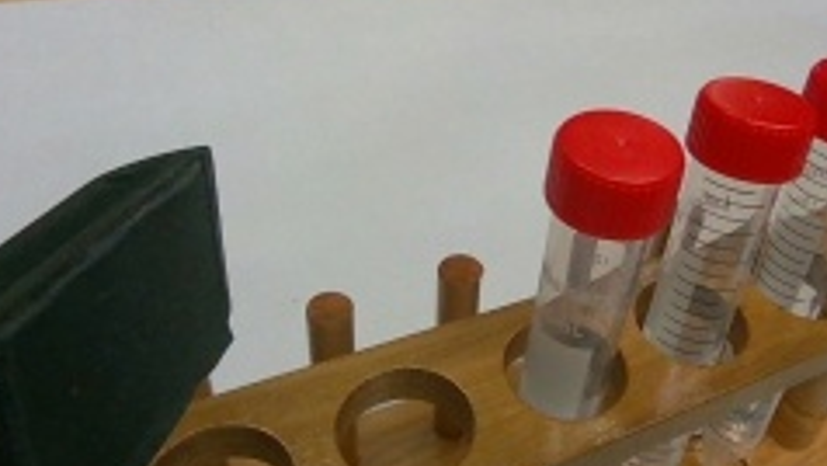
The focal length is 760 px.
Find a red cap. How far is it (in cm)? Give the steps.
Location: (613, 186)
Endpoints: (549, 162), (675, 187)
Apparent size = √((675 - 549)² + (187 - 162)²) = 128 px
Actual size ≈ 1.9 cm
Distance from the camera = focal length × actual size / apparent size = 760 × 1.9 / 128 = 11.3 cm
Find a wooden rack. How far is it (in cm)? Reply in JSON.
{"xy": [279, 464], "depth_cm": 12.2}
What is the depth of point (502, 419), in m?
0.128
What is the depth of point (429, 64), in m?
0.375
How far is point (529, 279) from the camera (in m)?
0.270
